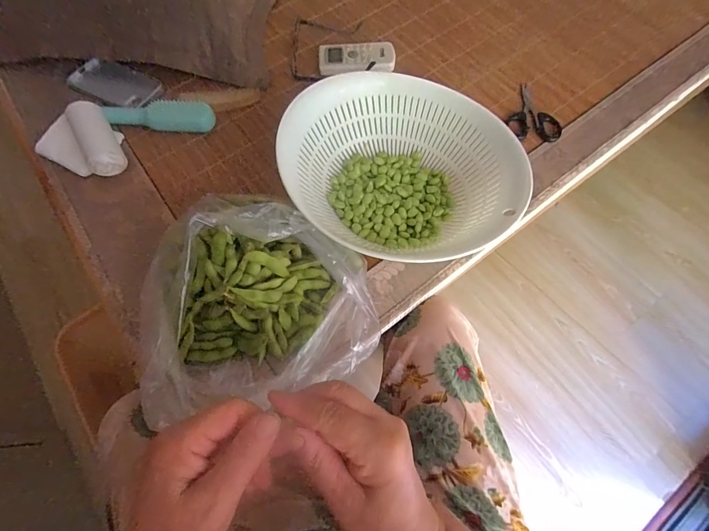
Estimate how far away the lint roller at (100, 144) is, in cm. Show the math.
Opposite edges: (44, 132), (209, 131)
Actual size ≈ 23.9 cm
Size in pixels = √((209 - 44)² + (132 - 131)²) = 165 px
Focal length ≈ 360 px
Depth = focal length · actual size / size in pixels = 360 · 23.9 / 165 = 52.1 cm
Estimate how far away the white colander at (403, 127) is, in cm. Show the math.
Opposite edges: (276, 165), (531, 165)
Actual size ≈ 31.9 cm
Size in pixels = 531 - 276 = 255 px
Depth = focal length · actual size / size in pixels = 360 · 31.9 / 255 = 45.0 cm
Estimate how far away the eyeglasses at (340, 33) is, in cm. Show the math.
Opposite edges: (293, 26), (361, 26)
Actual size ≈ 11.5 cm
Size in pixels = 361 - 293 = 68 px
Depth = focal length · actual size / size in pixels = 360 · 11.5 / 68 = 60.9 cm
